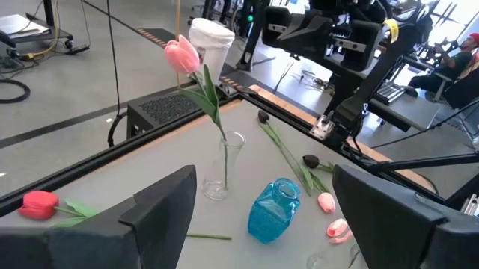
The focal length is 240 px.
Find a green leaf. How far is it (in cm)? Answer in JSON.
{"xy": [87, 211], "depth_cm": 38.5}
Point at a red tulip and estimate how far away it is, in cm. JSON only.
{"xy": [40, 201], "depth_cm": 36.0}
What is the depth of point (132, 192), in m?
0.447
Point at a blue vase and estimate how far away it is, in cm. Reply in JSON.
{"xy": [277, 204], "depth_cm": 39.1}
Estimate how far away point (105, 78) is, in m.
2.213
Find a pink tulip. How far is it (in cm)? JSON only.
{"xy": [182, 56], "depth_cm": 28.2}
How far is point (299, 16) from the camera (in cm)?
35.2
